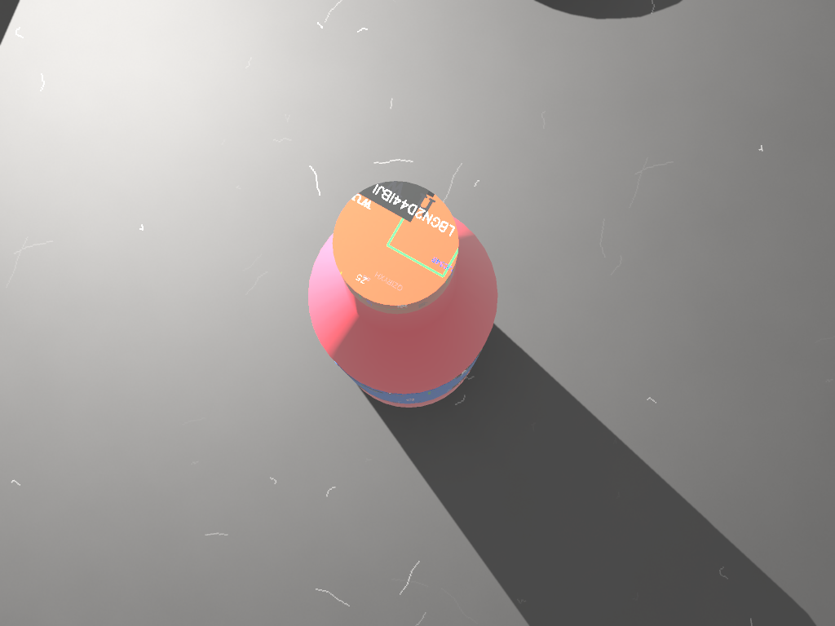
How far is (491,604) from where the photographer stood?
1.620 ft

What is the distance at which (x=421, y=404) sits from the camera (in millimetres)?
487

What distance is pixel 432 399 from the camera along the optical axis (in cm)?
46.9

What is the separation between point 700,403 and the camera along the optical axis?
1.651 feet

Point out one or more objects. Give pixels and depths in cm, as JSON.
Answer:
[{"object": "bottle", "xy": [403, 295], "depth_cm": 27.6}]

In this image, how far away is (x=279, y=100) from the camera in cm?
52.0

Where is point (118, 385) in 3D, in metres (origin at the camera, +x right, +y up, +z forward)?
(-0.129, -0.031, 0.506)

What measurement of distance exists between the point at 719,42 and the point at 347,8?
0.547ft

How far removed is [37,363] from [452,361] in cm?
23.0

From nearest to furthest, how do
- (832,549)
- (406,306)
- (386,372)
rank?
(406,306)
(386,372)
(832,549)

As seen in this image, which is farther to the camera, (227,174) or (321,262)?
(227,174)

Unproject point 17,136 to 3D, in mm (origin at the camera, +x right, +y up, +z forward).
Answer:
(-177, 78, 519)

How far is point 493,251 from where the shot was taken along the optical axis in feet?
1.68

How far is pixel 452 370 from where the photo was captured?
1.194ft

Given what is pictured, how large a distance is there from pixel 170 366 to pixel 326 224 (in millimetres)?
91

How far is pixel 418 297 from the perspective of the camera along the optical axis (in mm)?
276

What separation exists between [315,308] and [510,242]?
169mm

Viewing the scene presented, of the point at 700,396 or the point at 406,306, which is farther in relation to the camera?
the point at 700,396
